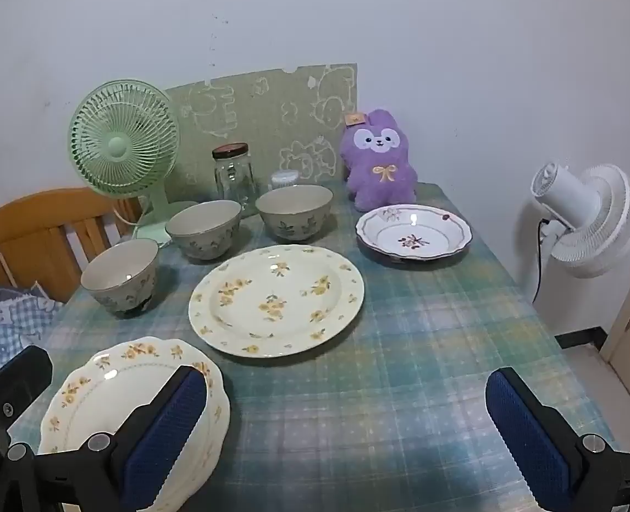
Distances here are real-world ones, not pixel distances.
distance the spot at pixel (400, 37) and the spot at pixel (251, 350)
Tell me briefly.
The distance is about 668 millimeters.
Need the closer of the spot at pixel (534, 418) and the spot at pixel (446, 358) to the camera. Tell me briefly.
The spot at pixel (534, 418), by the look of it.
Tell which is farther away: the spot at pixel (464, 505) or the spot at pixel (251, 350). Tell me briefly.
The spot at pixel (251, 350) is deeper.
Estimate the distance between the camera and the spot at pixel (82, 243). Tell me briefly.
About 818 millimeters from the camera.
How far back from the lens is the spot at pixel (195, 116)? Tell me briefly.
691 millimeters.
